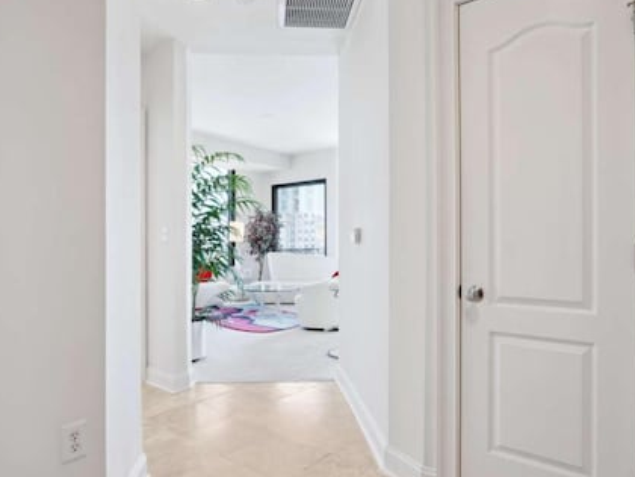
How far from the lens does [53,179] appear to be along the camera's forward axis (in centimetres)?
141

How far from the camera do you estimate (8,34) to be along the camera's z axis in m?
1.31

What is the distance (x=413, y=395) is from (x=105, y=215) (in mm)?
1521

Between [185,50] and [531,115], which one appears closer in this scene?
[531,115]

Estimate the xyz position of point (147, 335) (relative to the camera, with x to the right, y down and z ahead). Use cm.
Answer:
(-137, 77, 332)

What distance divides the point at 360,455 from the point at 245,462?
60 centimetres

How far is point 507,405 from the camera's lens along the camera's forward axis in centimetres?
168

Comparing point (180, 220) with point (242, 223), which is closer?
point (180, 220)

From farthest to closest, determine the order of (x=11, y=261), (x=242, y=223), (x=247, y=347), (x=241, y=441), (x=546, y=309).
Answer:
(x=242, y=223) → (x=247, y=347) → (x=241, y=441) → (x=546, y=309) → (x=11, y=261)

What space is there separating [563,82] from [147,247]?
2.94m

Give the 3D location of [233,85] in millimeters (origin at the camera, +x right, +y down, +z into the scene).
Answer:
(-933, -1697, 4542)

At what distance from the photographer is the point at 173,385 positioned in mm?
3111

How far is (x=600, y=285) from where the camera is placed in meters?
1.48

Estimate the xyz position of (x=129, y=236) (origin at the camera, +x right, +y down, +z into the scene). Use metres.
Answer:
(-0.83, -0.01, 1.82)

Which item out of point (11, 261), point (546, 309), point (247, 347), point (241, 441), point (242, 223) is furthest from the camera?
point (242, 223)

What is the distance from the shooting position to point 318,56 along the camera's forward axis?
372cm

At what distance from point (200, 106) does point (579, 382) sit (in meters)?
5.08

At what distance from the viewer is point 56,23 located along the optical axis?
1411 millimetres

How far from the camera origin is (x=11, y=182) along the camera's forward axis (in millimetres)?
1320

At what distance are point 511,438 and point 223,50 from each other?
320 cm

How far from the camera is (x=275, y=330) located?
513 centimetres

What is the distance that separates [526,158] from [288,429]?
6.48 feet

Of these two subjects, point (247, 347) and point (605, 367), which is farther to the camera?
point (247, 347)
